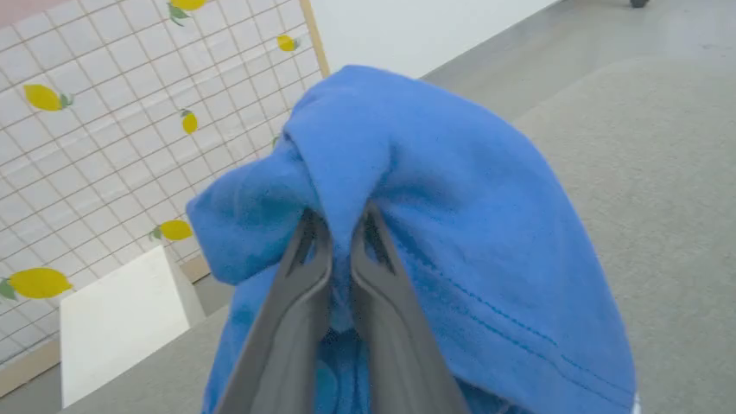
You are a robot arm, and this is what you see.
Input: Give me the depth of pixel 631,267. In cm, please. Leave out the unit.
Output: 36.4
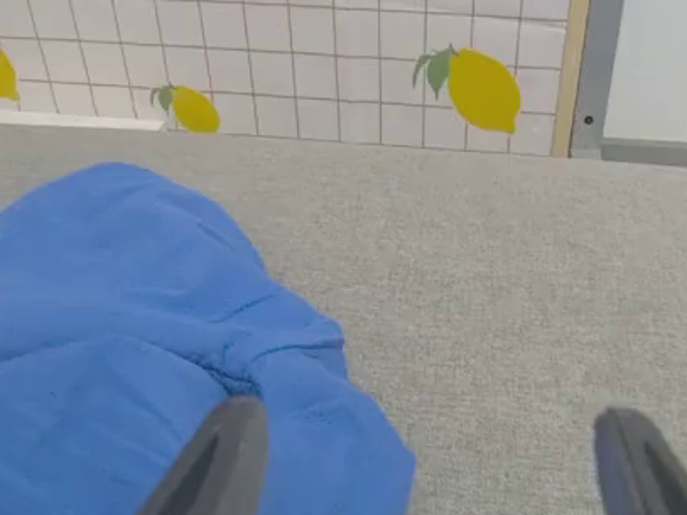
Input: Give me the depth of the garment located at 43,417. In cm, please. Leave out the unit.
Output: 16.7
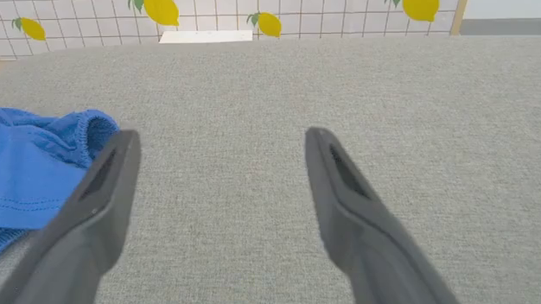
Input: Give me the depth of pixel 319,66. In cm, please. Leave out the unit.
Output: 42.7
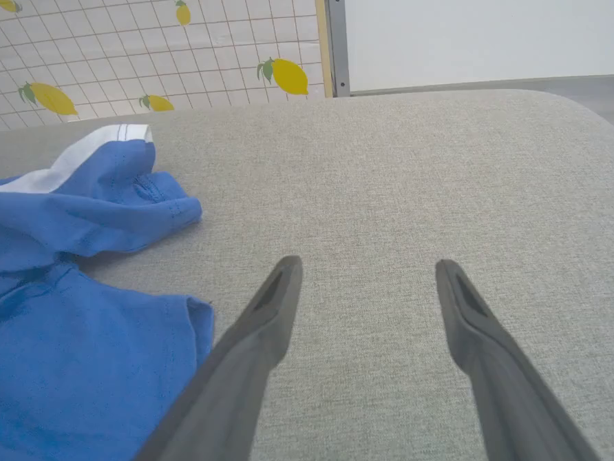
Input: Give me the depth of pixel 64,131. In cm, please. Leave out the unit.
Output: 39.8
